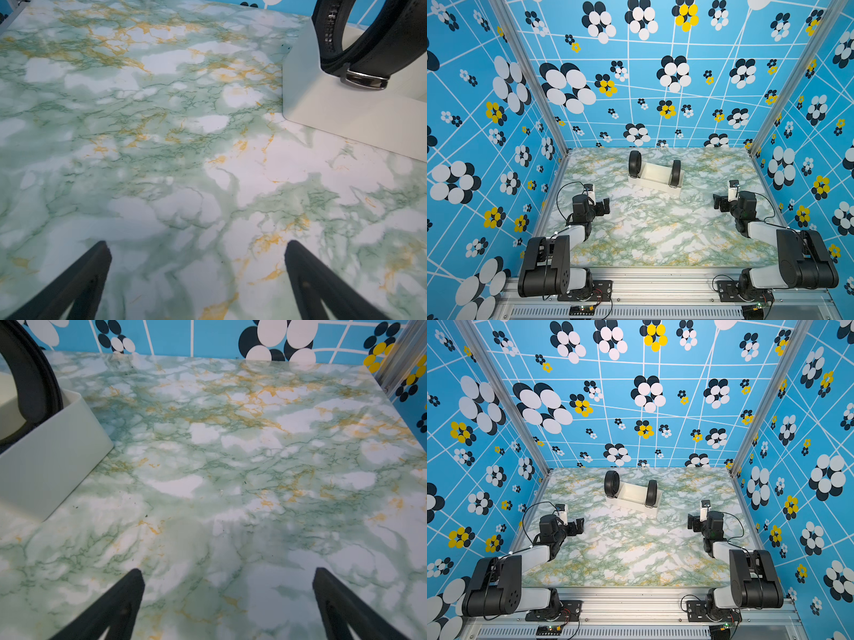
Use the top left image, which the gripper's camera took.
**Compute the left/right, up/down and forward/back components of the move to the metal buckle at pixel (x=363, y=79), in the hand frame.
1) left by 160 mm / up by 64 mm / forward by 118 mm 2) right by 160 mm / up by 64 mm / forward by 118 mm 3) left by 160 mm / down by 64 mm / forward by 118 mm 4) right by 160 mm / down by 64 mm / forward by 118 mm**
2)

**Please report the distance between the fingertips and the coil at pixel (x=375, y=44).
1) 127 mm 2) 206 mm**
2)

